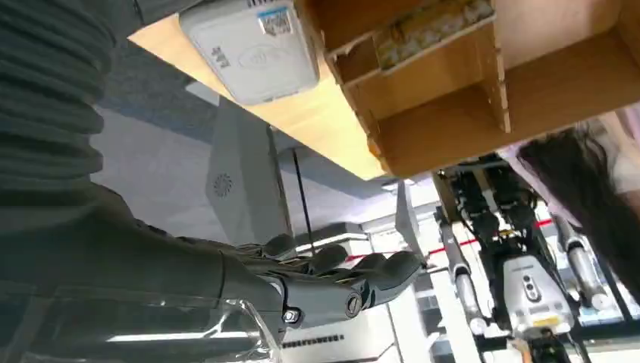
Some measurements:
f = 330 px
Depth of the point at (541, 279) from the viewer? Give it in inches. 63.0 in
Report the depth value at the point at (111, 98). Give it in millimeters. 1423 mm
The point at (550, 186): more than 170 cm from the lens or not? no
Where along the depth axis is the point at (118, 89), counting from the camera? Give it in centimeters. 138.2 cm
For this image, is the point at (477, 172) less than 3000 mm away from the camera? yes
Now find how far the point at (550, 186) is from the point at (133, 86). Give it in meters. 1.558 m
